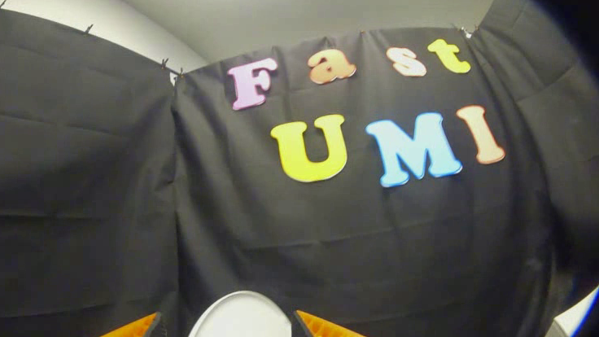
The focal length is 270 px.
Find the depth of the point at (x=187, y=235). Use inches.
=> 41.6in
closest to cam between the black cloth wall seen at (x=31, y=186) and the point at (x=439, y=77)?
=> the black cloth wall seen at (x=31, y=186)
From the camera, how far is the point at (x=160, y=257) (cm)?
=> 90.4cm
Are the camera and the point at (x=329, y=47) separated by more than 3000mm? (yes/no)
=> no
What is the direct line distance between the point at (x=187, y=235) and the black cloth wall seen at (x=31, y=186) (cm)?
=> 70.8cm
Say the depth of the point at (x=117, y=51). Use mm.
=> 1047mm
